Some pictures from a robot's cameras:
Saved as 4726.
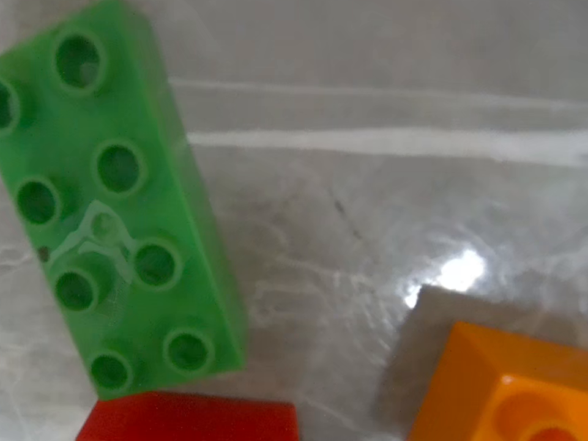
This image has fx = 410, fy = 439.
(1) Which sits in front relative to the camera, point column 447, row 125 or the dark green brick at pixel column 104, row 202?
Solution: dark green brick at pixel column 104, row 202
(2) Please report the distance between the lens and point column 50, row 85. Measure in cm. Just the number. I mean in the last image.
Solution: 6.1
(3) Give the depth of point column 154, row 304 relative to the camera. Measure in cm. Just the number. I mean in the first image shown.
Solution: 7.0
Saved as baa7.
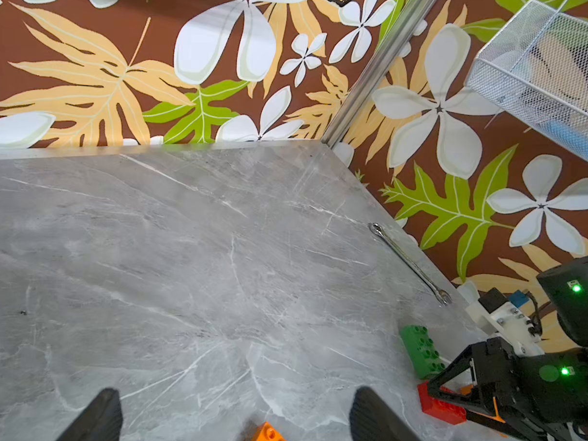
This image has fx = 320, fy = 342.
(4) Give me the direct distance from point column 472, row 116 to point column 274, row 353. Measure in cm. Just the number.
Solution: 55.0
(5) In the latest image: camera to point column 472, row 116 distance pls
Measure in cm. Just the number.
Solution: 66.3
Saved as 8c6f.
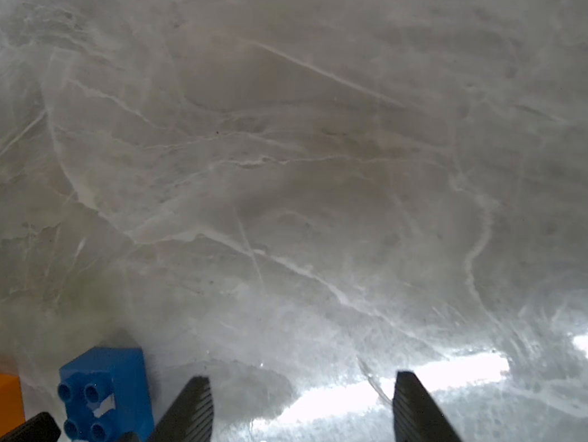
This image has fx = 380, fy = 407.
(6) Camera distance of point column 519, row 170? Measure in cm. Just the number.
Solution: 12.4
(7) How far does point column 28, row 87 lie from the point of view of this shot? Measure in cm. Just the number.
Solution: 18.4
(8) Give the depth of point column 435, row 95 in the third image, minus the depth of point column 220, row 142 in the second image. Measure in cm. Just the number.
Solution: -49.5
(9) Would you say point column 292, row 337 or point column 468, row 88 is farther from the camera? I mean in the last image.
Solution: point column 292, row 337
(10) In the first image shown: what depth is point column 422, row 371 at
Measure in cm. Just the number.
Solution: 10.0
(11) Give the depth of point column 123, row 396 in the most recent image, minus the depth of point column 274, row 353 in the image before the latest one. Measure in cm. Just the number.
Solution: -19.6
